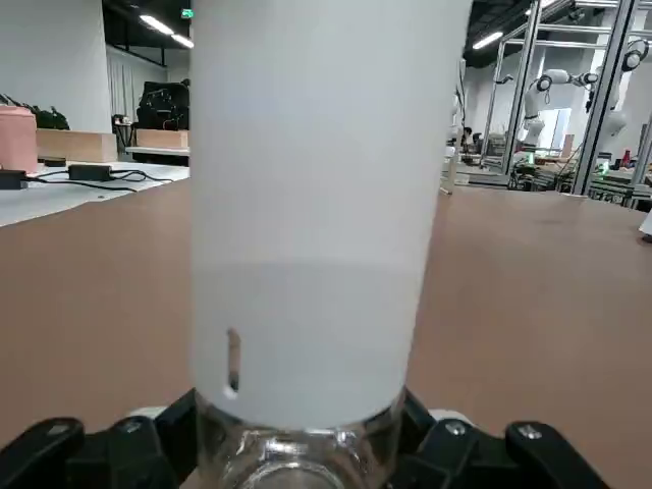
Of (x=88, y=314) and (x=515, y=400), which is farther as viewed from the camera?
(x=88, y=314)

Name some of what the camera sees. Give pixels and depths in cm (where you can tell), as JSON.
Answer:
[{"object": "tall white lid", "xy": [316, 204], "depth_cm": 8.2}, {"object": "clear bottle", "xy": [295, 459]}]

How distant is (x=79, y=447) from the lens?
0.313 ft

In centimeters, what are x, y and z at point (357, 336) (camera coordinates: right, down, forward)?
(0.7, 2.0, 9.3)

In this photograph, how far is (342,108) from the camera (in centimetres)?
7.7

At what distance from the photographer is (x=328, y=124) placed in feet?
0.254

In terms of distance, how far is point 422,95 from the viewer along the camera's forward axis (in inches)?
3.24

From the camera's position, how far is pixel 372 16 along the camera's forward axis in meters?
0.073

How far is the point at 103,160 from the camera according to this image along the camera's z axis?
1311 millimetres

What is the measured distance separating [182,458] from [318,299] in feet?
0.145

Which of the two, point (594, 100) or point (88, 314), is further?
point (594, 100)

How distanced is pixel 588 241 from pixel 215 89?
2.300ft

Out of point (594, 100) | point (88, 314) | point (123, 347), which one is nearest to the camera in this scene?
point (123, 347)

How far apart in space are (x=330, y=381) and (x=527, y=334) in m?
0.253

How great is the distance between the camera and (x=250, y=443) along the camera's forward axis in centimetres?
10.0

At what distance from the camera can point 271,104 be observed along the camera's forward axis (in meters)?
0.077

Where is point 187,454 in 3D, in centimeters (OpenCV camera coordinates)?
(-3.0, 4.4, 8.4)
